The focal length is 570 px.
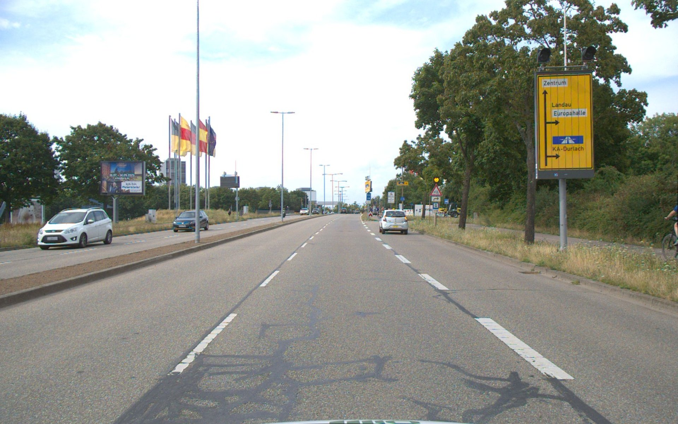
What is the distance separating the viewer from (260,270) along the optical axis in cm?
1459

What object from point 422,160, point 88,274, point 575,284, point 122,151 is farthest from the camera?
point 122,151

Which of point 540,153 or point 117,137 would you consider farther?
point 117,137

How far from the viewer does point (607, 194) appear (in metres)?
31.6

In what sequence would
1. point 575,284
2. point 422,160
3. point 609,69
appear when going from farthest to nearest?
point 422,160 → point 609,69 → point 575,284

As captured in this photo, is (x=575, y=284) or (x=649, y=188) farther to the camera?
(x=649, y=188)

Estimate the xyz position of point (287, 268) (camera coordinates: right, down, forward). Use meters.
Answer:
(-1.51, 1.51, 15.21)

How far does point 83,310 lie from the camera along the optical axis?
8.73 m

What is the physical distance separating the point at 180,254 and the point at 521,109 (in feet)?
46.9

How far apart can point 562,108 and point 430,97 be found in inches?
589

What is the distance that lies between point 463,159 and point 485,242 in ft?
45.8

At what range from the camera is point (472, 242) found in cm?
2420

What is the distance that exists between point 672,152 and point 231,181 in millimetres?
62458

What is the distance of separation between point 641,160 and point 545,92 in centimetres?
5960

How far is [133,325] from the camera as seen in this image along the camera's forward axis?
25.2 ft

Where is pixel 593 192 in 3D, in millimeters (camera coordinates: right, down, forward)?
(14314, -899, 32752)

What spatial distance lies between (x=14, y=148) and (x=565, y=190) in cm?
6287

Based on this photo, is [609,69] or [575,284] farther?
[609,69]

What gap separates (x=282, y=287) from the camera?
1154 cm

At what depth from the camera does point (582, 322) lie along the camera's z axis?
827 centimetres

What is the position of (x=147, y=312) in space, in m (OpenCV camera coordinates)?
(-2.96, 1.49, 8.59)

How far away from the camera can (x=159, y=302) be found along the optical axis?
370 inches

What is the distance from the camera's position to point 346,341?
6842 mm
